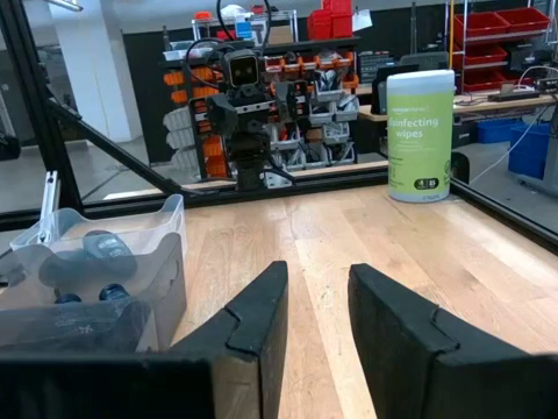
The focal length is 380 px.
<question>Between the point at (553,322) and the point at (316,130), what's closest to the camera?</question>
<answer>The point at (553,322).</answer>
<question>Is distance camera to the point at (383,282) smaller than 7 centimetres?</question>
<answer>No.</answer>
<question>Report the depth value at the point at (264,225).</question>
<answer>64.6 centimetres.</answer>
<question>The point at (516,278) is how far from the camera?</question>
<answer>41.0 centimetres.</answer>
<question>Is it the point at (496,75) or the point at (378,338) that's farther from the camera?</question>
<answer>The point at (496,75).</answer>
